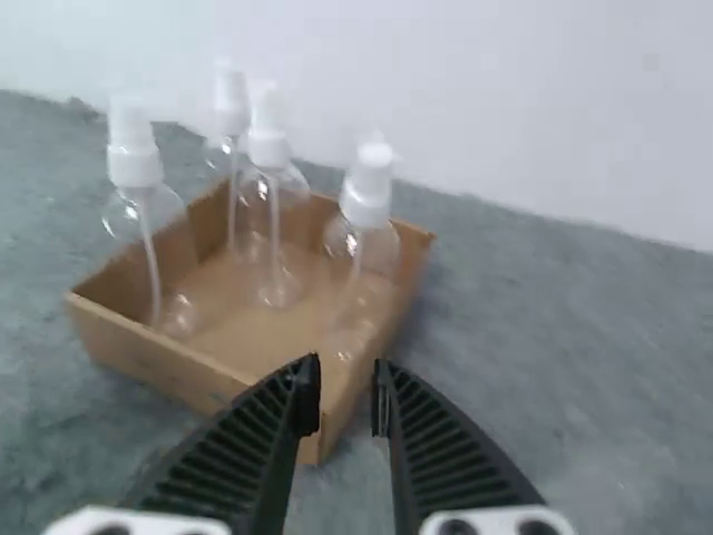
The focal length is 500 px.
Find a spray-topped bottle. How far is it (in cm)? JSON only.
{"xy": [360, 240], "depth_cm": 26.4}
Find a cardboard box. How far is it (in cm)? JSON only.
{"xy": [204, 370], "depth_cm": 25.1}
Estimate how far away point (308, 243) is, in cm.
39.3
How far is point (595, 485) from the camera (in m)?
0.280
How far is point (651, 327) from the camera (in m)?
0.374
